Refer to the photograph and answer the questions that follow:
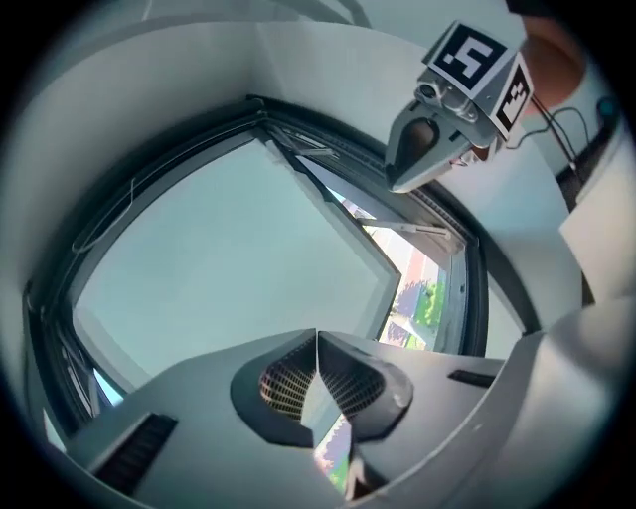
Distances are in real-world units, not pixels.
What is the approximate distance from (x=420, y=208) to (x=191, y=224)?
1.911 feet

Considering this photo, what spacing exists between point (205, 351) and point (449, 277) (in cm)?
67.3

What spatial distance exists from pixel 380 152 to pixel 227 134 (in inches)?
16.34

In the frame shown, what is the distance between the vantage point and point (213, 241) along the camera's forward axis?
316 mm

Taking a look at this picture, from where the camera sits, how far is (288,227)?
419mm

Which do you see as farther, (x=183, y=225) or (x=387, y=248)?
(x=387, y=248)

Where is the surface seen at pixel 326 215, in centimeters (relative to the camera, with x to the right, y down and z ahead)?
(2.5, -12.8, 48.6)

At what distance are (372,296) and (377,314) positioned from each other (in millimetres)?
68

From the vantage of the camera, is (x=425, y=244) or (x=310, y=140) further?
(x=425, y=244)

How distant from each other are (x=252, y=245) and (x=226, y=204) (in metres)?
0.133

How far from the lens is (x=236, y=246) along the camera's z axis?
342 mm

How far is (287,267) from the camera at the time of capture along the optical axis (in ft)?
1.291

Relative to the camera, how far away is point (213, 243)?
1.035 ft

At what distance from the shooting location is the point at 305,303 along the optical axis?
0.395 metres

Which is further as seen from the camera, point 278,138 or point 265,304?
point 278,138

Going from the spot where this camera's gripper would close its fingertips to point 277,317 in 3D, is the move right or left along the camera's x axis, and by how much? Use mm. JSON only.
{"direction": "left", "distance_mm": 111}

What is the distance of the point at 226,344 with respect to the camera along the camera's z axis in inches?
11.01

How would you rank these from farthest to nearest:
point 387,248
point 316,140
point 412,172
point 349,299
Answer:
point 387,248 → point 349,299 → point 316,140 → point 412,172

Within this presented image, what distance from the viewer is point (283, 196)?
0.431 meters

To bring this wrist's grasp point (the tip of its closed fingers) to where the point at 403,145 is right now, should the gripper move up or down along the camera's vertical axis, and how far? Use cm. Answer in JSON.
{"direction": "up", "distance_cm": 18.6}

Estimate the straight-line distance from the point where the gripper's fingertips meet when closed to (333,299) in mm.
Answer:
342

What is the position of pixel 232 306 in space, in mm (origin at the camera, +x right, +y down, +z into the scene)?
(-200, 122, 308)

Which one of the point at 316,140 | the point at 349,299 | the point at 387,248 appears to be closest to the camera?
the point at 316,140

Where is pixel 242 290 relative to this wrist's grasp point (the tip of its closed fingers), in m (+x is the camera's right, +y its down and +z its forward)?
(-0.187, 0.034, 0.218)

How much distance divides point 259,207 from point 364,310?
1.533 ft

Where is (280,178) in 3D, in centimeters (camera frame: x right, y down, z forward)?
(-12.0, -23.9, 43.7)

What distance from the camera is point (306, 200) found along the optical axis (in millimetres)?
465
